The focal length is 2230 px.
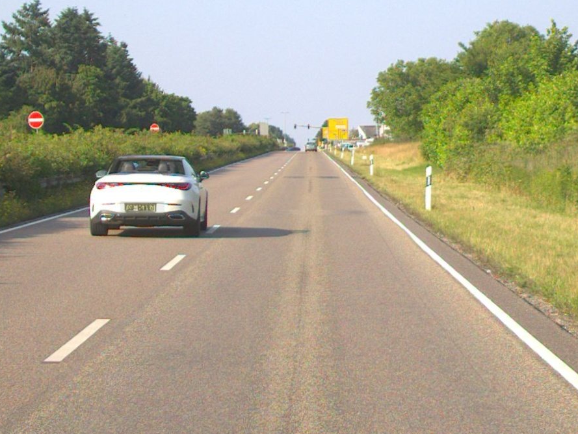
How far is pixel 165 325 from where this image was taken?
19.2 meters

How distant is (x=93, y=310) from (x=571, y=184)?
42813 mm

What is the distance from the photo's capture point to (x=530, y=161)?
76.7 meters

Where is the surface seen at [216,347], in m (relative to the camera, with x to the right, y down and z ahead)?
(-0.56, 1.00, 17.28)

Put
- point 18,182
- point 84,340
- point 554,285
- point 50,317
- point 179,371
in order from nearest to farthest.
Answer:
point 179,371 < point 84,340 < point 50,317 < point 554,285 < point 18,182

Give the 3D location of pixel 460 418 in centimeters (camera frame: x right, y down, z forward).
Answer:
(98, 114, 1277)

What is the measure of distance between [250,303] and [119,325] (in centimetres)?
290

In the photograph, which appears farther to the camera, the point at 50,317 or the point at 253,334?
the point at 50,317

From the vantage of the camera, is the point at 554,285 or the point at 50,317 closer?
the point at 50,317

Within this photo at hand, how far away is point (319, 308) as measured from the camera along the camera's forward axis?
21.3 meters

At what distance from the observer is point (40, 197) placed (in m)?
48.6

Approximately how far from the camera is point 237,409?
13.1m

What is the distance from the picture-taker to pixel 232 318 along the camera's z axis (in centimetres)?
2011

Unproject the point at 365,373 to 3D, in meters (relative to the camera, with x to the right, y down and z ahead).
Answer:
(0.52, 1.06, 15.24)

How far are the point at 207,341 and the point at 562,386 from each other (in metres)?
4.11

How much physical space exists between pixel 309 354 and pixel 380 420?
4.09 metres

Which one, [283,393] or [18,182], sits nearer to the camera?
[283,393]

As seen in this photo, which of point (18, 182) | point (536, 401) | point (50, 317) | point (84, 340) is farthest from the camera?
point (18, 182)

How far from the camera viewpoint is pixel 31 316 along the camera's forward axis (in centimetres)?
1986

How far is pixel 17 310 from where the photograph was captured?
20.8 metres

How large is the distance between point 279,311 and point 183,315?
127 cm

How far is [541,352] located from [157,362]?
2.96 m

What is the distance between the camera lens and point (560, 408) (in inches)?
520
